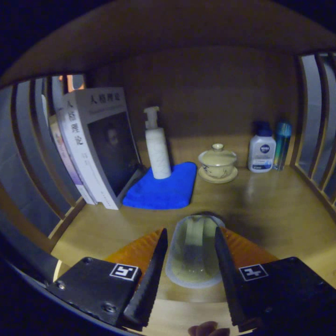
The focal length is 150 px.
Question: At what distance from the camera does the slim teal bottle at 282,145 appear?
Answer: roughly 27.1 centimeters

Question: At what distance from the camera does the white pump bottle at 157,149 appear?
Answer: roughly 32.6 centimeters

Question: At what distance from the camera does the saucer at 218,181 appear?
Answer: roughly 29.3 centimeters

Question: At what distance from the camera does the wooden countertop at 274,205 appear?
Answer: roughly 21.5 centimeters

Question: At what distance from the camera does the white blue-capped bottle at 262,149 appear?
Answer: roughly 27.7 centimeters

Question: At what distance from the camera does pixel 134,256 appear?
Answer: roughly 8.7 centimeters

